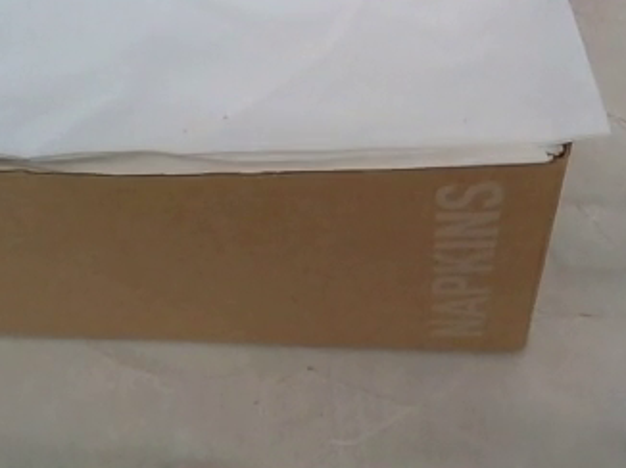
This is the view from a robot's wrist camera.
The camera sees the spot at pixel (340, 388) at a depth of 0.168 metres.
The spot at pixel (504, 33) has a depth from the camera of 0.152 metres.
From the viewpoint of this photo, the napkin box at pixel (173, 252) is 0.155 metres away.
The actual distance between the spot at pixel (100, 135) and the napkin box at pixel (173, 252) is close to 0.027 metres.
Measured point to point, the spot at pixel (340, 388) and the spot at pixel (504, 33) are 0.083 metres apart.
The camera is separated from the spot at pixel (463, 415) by 0.161 metres.
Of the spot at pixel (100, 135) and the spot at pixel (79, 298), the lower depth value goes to the spot at pixel (100, 135).
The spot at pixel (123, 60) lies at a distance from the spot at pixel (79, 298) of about 0.052 metres.
